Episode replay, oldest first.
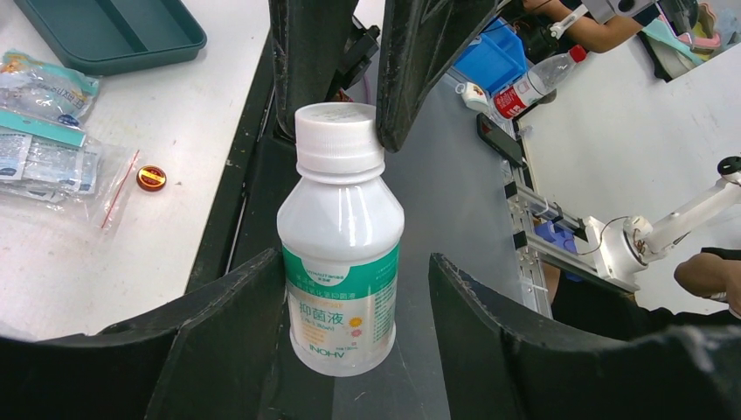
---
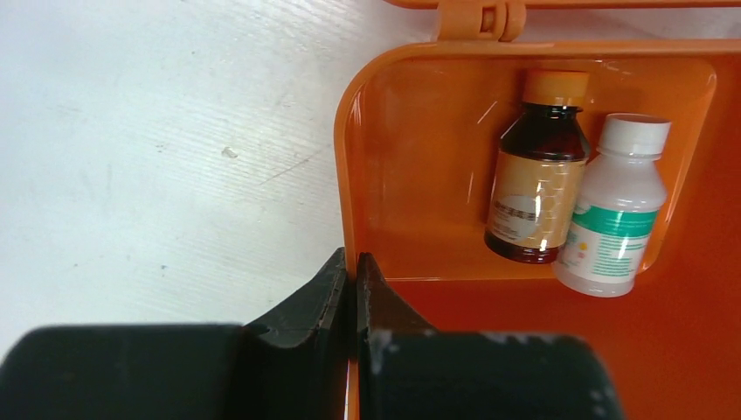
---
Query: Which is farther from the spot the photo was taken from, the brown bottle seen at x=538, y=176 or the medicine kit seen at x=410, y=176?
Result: medicine kit
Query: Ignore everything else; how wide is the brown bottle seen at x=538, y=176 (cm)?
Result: 4.2
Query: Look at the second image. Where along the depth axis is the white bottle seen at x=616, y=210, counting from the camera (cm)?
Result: 18.7
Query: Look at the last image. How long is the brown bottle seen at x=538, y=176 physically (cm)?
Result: 9.6
